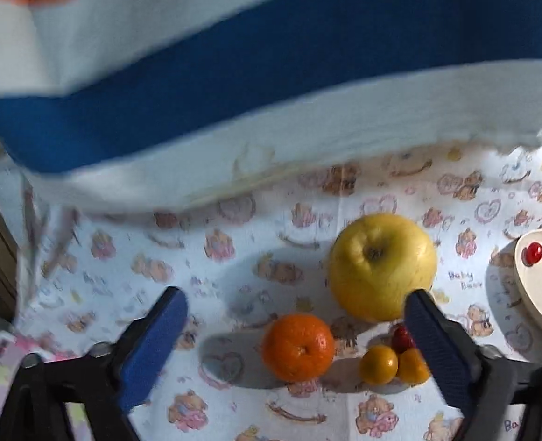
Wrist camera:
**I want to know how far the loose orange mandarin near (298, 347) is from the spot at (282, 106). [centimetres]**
around 14.7 centimetres

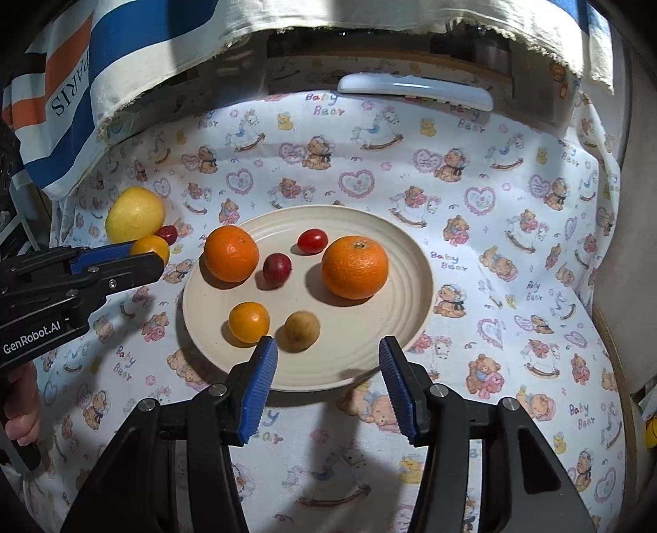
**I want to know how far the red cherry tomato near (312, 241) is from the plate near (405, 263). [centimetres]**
around 8.4 centimetres

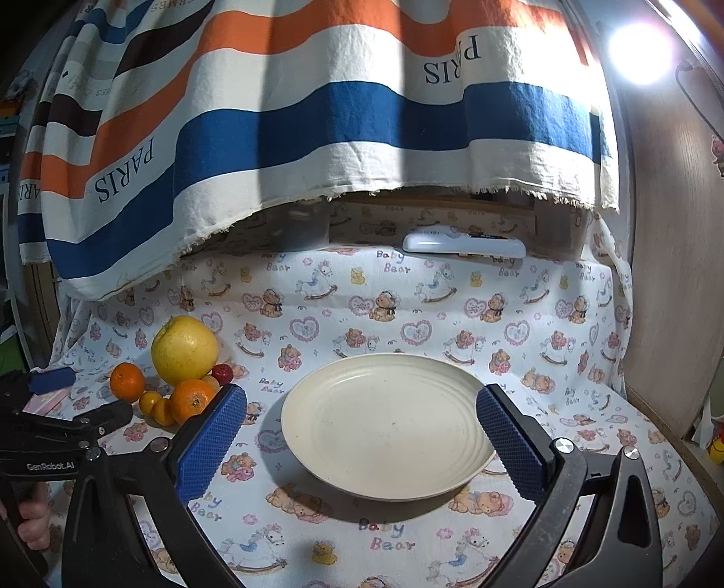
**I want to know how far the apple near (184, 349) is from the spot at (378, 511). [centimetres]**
around 24.0 centimetres

